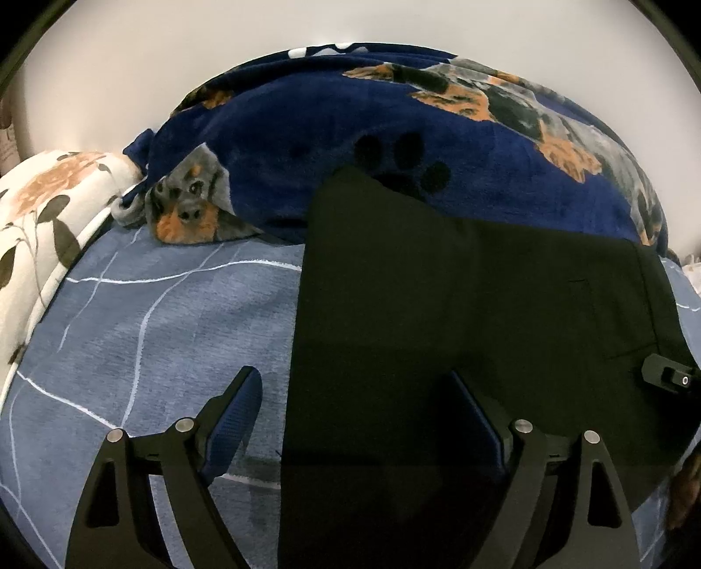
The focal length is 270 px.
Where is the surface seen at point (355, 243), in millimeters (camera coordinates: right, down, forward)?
(2, -25, 128)

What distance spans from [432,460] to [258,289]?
128 millimetres

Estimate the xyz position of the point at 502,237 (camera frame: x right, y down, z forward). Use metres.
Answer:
(0.091, -0.035, 0.142)

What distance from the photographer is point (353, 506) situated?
0.07 meters

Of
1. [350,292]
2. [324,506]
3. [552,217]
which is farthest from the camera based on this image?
[552,217]

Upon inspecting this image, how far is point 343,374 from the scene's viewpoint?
0.10 meters

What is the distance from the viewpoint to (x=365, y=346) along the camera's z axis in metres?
0.11

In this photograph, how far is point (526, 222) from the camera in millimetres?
164

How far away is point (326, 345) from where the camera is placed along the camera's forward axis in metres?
0.11

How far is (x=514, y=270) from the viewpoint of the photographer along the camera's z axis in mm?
131

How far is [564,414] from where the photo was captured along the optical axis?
0.09m

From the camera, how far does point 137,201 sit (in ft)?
0.68

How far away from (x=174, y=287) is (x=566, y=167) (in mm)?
305

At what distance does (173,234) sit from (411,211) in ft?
0.62

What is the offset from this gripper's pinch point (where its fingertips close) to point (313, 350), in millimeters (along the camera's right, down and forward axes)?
(-15, -13, -26)

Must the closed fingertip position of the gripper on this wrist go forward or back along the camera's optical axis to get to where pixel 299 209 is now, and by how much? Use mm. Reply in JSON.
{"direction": "forward", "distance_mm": 42}

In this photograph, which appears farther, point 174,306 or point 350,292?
point 174,306

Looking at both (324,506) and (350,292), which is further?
(350,292)

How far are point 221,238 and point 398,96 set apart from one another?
0.17m

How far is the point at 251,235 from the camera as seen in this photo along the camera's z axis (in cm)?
18.4

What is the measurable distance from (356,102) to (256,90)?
10.7cm

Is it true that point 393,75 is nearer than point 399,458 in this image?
No

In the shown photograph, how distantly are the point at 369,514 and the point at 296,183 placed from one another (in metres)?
0.18

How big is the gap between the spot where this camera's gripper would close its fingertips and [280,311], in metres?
0.05

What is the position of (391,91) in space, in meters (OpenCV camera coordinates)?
(0.029, -0.148, 0.153)

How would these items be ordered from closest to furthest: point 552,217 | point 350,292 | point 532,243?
point 350,292 → point 532,243 → point 552,217

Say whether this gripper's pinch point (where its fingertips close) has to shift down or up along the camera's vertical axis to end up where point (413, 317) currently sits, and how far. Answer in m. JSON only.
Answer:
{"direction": "up", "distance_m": 0.025}
